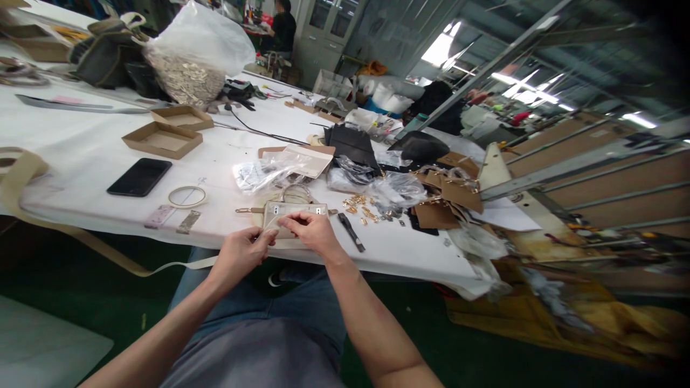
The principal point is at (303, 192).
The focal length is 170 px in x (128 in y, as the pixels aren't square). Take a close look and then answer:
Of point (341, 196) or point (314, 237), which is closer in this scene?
point (314, 237)

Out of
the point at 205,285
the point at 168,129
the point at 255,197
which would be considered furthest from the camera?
the point at 168,129

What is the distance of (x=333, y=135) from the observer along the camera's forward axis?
808mm

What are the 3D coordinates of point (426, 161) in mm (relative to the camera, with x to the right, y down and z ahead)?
(638, -217, 869)

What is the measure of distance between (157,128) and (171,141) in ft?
0.360

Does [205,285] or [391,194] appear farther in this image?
[391,194]

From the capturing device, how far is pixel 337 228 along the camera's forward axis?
529mm

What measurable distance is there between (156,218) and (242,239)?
26.8cm

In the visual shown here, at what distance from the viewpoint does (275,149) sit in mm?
678

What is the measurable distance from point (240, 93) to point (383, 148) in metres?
0.920

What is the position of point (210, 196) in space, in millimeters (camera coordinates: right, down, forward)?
(-274, 12, 484)

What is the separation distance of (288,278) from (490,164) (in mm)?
1298

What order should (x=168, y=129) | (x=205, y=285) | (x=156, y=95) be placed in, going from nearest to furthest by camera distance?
1. (x=205, y=285)
2. (x=168, y=129)
3. (x=156, y=95)

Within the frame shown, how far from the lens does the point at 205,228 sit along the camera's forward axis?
1.371 ft

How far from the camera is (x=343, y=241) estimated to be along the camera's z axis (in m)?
0.507

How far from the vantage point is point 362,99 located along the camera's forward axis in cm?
314.7

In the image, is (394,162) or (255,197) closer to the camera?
(255,197)

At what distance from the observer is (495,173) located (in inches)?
30.47

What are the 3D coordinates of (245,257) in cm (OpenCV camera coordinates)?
(-10.1, 14.5, 28.7)

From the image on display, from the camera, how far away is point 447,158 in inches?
48.24

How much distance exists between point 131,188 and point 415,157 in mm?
1152

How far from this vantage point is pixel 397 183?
59.9cm

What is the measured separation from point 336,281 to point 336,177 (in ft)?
1.390
